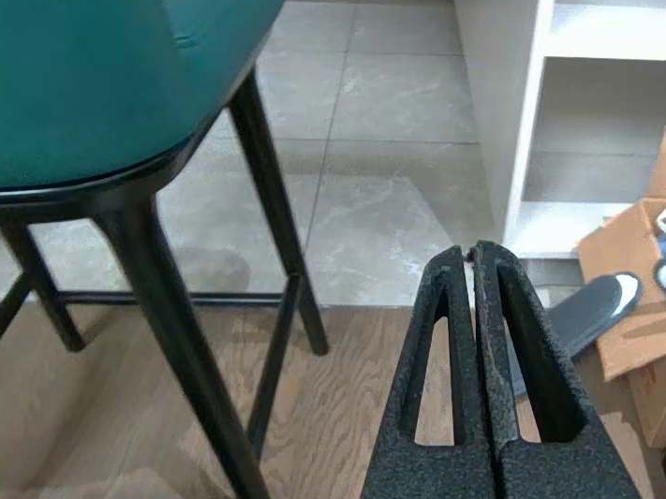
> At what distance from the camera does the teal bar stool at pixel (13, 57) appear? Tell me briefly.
Roughly 32.3 centimeters.
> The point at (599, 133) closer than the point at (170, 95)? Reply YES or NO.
NO
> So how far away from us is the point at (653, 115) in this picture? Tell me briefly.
About 115.1 centimeters.
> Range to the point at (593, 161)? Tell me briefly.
Approximately 117.9 centimeters.
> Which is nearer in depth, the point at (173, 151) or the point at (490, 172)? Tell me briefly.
The point at (173, 151) sits closer.
